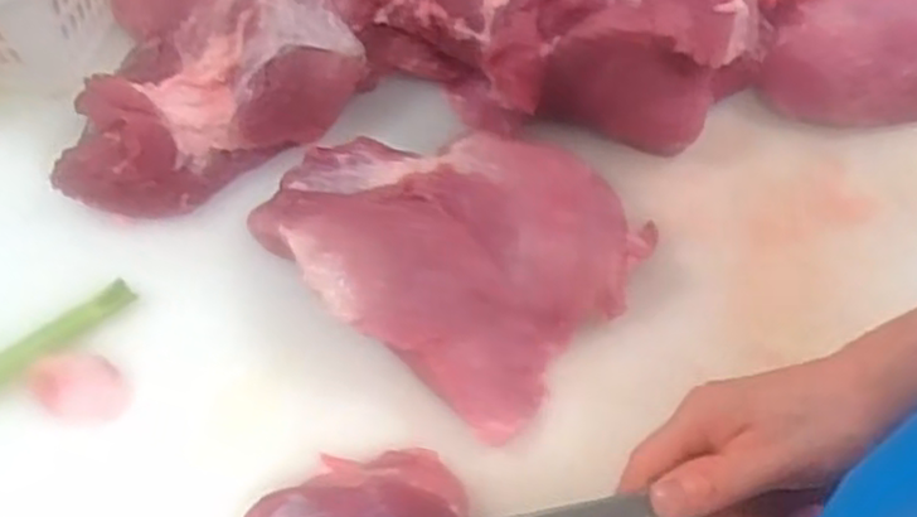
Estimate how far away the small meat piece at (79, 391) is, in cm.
61.4
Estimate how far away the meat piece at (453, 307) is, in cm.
64.1
